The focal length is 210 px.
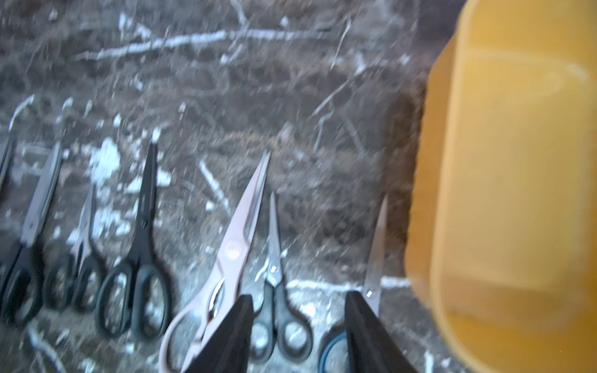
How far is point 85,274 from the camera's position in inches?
8.02

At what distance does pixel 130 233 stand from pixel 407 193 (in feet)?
0.88

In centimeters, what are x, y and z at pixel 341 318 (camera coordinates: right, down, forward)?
(4.0, 10.9, 18.6)

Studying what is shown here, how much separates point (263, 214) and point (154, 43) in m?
0.21

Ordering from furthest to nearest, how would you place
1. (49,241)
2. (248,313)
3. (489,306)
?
(49,241) > (489,306) > (248,313)

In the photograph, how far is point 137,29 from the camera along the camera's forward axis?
22.5 centimetres

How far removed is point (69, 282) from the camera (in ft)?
0.66

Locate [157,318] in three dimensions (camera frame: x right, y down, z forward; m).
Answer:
(-0.131, 0.116, 0.197)

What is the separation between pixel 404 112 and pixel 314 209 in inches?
4.73

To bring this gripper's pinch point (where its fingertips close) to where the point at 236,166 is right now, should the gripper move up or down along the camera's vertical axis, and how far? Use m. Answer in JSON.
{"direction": "up", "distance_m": 0.069}

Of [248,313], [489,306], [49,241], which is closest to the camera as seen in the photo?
[248,313]

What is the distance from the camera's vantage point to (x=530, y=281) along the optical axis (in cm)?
17.8

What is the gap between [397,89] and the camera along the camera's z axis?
0.20 m

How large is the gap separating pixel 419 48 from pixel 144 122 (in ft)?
0.93

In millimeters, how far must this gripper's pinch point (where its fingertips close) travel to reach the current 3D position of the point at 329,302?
108

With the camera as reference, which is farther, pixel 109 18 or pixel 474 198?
pixel 109 18

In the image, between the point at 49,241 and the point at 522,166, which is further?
the point at 49,241

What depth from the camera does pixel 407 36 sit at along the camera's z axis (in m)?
0.20

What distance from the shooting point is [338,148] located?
19.8 centimetres

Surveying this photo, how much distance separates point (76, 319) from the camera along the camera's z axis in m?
0.20

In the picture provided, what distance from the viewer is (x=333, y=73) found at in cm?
20.5

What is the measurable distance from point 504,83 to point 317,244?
8.71 inches

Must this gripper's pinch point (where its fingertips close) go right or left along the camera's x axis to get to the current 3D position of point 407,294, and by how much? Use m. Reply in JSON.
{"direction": "right", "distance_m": 0.098}

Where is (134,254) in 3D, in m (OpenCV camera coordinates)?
(-0.155, 0.060, 0.200)

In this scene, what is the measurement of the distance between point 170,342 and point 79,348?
0.09 m

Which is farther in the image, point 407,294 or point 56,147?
point 56,147

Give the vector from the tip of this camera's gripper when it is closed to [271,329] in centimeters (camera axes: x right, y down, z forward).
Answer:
(-2.2, 6.6, 8.8)
